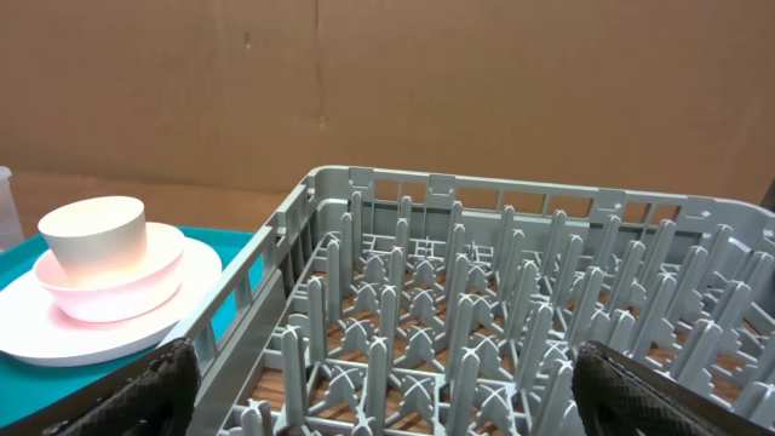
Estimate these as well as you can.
Horizontally, the dish rack near (x=420, y=310) is offset from the gripper to the right.
Lining up the fingers on the teal tray near (x=36, y=385) means moving them 10 in left and 6 in down.
The fingertips would draw even with the dish rack near (x=420, y=310) after a forward move of 9 in.
The axial distance from the jaws to the teal tray near (x=36, y=385) is 5 in.
